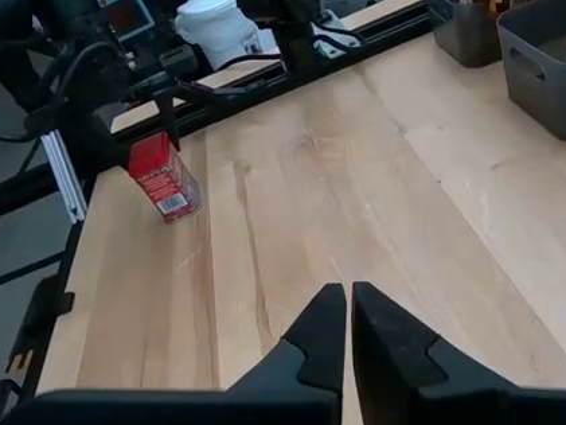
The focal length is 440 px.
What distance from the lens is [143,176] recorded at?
474 millimetres

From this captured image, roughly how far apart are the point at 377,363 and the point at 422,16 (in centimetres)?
67.1

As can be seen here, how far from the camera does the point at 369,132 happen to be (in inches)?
20.06

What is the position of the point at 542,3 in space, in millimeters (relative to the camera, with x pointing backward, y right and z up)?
(-423, 259, 208)

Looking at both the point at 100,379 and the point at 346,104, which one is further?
the point at 346,104

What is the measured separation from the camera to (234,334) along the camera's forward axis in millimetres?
370

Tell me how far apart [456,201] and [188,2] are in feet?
7.841

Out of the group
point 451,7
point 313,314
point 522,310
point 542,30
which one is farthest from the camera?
point 451,7

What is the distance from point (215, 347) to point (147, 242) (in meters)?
0.191

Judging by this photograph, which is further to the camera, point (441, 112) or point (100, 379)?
point (441, 112)

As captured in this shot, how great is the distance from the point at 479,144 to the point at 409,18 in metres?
0.319

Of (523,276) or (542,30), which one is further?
(542,30)

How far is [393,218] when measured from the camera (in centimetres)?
39.9

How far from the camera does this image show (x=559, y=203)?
1.126ft

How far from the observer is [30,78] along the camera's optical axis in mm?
589

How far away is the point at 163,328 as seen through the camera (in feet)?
1.331

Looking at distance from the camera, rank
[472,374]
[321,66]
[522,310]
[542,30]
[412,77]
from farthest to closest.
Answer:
[321,66] > [412,77] > [542,30] > [522,310] > [472,374]

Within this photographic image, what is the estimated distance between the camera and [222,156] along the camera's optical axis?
0.590 m

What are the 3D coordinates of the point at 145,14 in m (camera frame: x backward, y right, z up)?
(-2.470, -0.759, 1.101)

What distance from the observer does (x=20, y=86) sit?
589mm

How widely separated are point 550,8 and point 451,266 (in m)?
0.296

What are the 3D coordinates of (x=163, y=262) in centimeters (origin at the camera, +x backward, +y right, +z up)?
(-47.4, -12.8, -5.5)

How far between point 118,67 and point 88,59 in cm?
2.8
